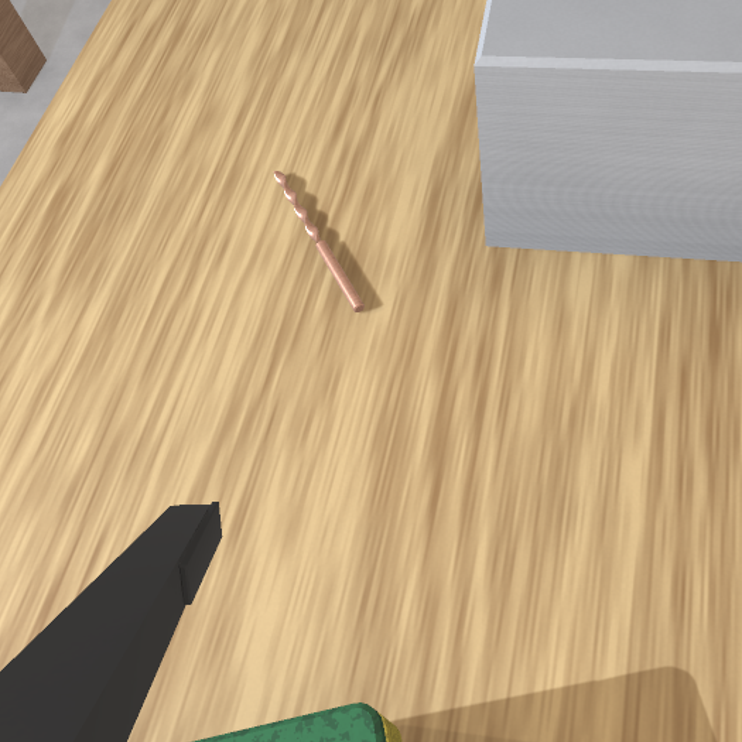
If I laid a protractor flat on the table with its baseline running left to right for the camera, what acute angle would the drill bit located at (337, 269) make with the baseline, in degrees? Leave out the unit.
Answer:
64
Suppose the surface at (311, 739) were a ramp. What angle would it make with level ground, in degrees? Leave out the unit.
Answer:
0
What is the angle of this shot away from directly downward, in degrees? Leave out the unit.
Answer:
32
